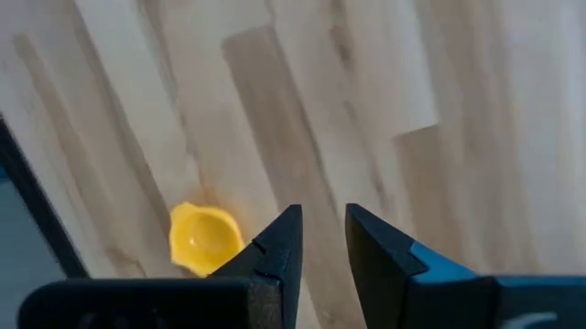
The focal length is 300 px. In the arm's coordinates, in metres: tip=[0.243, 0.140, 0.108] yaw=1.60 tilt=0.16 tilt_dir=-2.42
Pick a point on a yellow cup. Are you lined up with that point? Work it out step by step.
Yellow cup: at (205, 239)
Going straight down, the gripper lands at: (329, 153)
Error right in the image: about -0.095 m
Error up in the image: about -0.068 m
Image right, in the arm's axes = (cos(yaw), sin(yaw)) = (cos(1.60), sin(1.60)) = (-0.029, 1.000)
Image up, in the arm's axes = (-sin(yaw), cos(yaw)) = (-1.000, -0.029)
Move = error right * image right + error up * image up = -0.095 * (-0.029, 1.000) + (-0.068) * (-1.000, -0.029) = (0.071, -0.093) m
New position = tip + move = (0.243, 0.140) + (0.071, -0.093) = (0.314, 0.047) m
Distance to move = sqrt(0.071^2 + (-0.093)^2) = 0.117 m
Lined up (within 0.02 m)? 0.117 >= 0.02, so no
